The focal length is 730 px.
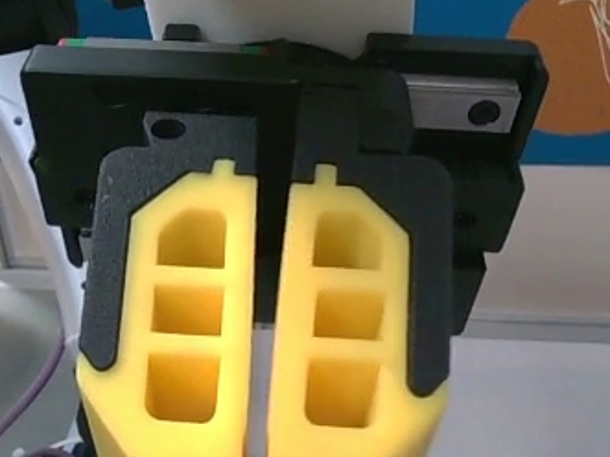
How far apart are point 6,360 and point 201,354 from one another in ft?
1.989

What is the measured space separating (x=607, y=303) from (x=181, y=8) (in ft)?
2.442

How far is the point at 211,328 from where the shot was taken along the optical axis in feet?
0.362

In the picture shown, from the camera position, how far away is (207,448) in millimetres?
97

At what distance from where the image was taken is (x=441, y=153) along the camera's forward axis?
15.2 centimetres

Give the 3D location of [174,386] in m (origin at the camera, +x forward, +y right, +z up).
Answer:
(0.106, -0.020, -0.023)

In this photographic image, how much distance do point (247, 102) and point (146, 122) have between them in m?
0.018

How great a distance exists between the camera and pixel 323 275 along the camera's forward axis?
110 mm

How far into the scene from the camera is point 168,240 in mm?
113

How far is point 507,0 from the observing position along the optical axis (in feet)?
2.088

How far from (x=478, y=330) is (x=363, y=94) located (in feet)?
2.066

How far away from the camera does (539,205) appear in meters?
0.735

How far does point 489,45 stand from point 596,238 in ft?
2.166

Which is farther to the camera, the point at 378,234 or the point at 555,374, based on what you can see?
the point at 555,374

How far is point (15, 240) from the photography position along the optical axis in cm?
77.0

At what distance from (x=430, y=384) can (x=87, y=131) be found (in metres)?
0.078

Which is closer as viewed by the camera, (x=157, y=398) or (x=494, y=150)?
(x=157, y=398)

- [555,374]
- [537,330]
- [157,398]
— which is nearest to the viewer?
[157,398]

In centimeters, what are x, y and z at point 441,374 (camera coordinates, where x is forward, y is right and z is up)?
(10.4, 1.9, -2.1)

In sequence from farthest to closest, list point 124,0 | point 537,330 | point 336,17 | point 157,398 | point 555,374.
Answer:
point 537,330, point 555,374, point 124,0, point 336,17, point 157,398

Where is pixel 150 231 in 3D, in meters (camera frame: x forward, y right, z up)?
(0.111, -0.024, 0.000)

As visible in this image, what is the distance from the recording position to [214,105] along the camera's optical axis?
131 mm

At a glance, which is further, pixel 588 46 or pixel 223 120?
pixel 588 46
